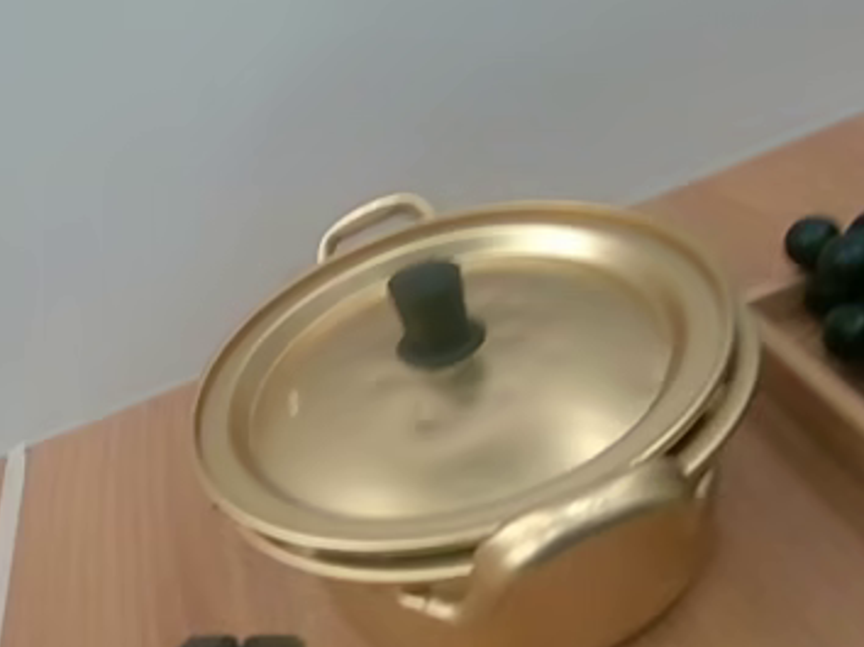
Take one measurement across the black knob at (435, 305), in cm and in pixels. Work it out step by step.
True size ≈ 3.0 cm
Edge pixels: (429, 263), (445, 364)
Size in the image = √((445 − 429)² + (364 − 263)²) = 102 px
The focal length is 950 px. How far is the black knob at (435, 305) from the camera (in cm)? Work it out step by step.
Depth = focal length × true size / size in the image = 950 × 3.0 / 102 = 27.9 cm
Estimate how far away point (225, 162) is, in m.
0.448
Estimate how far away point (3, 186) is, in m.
0.433
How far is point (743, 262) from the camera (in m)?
0.420
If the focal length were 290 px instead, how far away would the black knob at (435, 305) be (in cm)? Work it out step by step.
Depth = focal length × true size / size in the image = 290 × 3.0 / 102 = 8.5 cm
